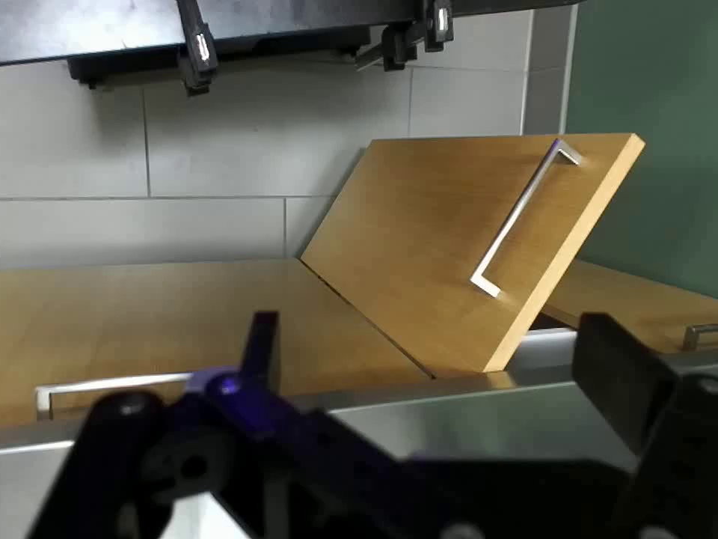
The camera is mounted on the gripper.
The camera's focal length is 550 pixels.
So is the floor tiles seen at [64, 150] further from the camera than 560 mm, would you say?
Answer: yep
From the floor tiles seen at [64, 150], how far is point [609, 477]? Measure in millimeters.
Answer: 1171
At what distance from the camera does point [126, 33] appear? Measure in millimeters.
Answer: 422
